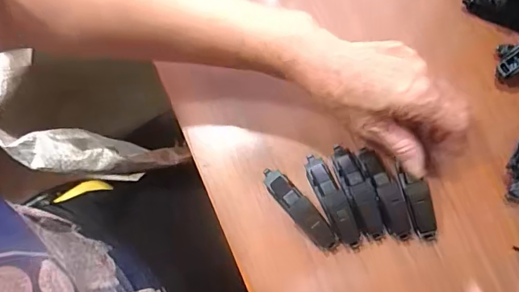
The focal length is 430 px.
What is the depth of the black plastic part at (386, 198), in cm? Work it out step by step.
Edges: (370, 150), (405, 240)
True span: about 7.9 cm
Span in the image = sqrt((405 - 370)^2 + (240 - 150)^2) = 97 px
Distance = focal length * true span / span in the image = 430 * 7.9 / 97 = 35.0 cm
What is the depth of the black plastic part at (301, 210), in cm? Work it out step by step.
Edges: (266, 169), (334, 249)
True span: about 8.5 cm
Span in the image = sqrt((334 - 266)^2 + (249 - 169)^2) = 105 px
Distance = focal length * true span / span in the image = 430 * 8.5 / 105 = 34.8 cm
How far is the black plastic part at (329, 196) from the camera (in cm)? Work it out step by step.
Edges: (311, 156), (355, 246)
True span: about 8.1 cm
Span in the image = sqrt((355 - 311)^2 + (246 - 156)^2) = 100 px
Distance = focal length * true span / span in the image = 430 * 8.1 / 100 = 34.8 cm
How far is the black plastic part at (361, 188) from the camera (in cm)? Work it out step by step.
Edges: (338, 146), (380, 238)
True span: about 8.2 cm
Span in the image = sqrt((380 - 338)^2 + (238 - 146)^2) = 101 px
Distance = focal length * true span / span in the image = 430 * 8.2 / 101 = 34.9 cm
